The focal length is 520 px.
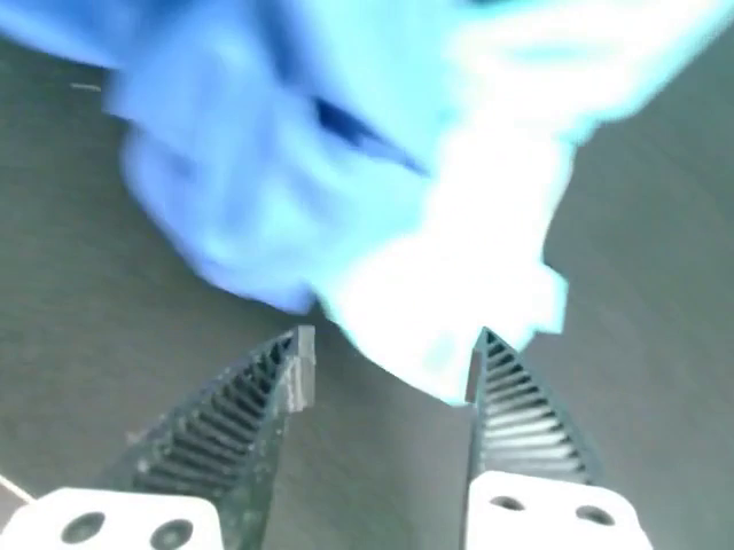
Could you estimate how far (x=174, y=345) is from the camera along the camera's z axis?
22.0 cm

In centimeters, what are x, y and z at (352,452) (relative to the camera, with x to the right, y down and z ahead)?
(-0.1, 7.6, 21.6)

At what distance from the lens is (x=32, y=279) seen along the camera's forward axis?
22.0 cm

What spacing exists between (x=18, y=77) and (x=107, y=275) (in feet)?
0.280

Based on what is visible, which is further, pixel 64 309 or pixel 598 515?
pixel 64 309

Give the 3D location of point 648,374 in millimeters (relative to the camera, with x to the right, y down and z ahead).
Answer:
(114, 41, 203)

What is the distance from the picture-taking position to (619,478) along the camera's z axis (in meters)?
0.206

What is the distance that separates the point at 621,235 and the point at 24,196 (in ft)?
0.773

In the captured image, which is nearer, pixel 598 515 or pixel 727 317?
pixel 598 515

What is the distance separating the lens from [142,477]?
8.0 centimetres

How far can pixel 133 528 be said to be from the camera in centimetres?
6.9

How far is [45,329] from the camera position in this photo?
0.224 m

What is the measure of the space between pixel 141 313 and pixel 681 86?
0.223m

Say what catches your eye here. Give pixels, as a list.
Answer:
- teal shirt [344,149]

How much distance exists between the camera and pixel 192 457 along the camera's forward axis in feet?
0.283

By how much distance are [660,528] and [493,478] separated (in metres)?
0.176

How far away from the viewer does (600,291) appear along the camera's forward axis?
198mm
